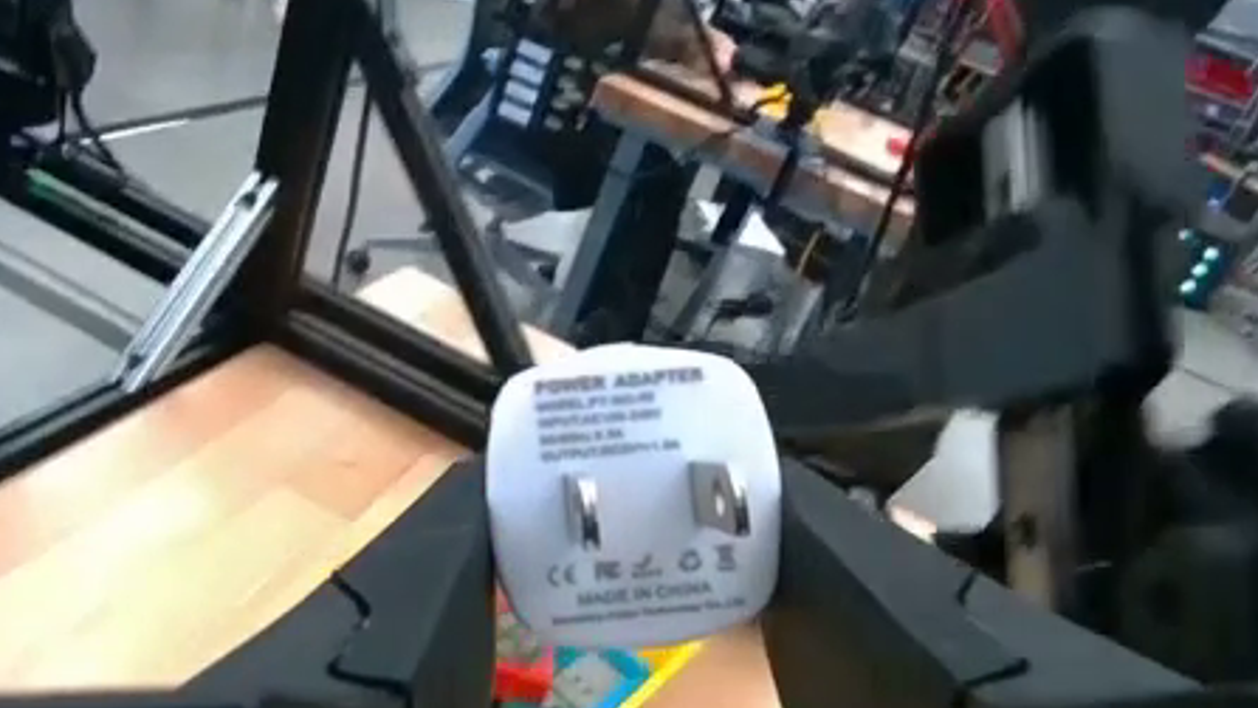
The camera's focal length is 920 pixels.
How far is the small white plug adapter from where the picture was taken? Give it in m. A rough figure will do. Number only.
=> 0.09
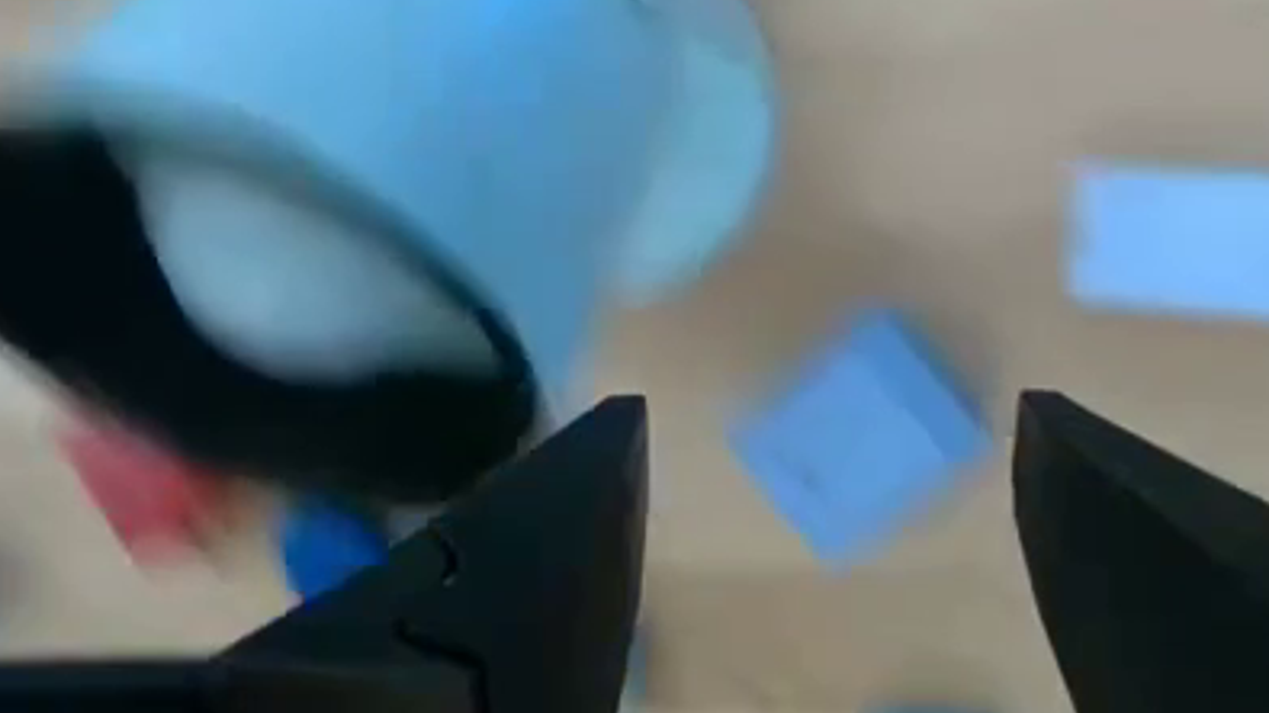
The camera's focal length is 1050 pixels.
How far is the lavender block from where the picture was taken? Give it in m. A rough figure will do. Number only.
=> 0.27
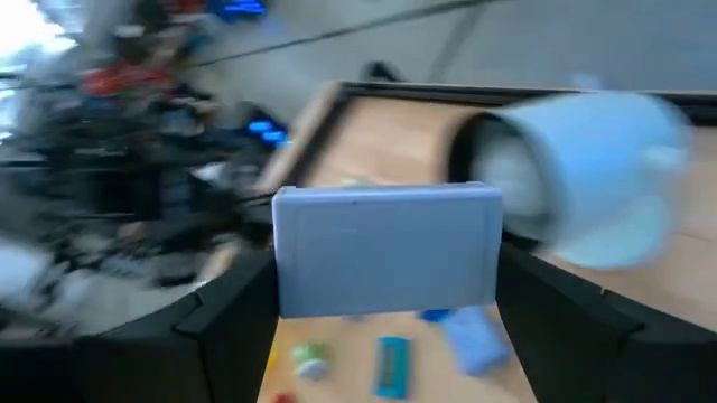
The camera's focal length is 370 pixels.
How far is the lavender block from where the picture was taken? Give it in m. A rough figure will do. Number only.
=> 0.10
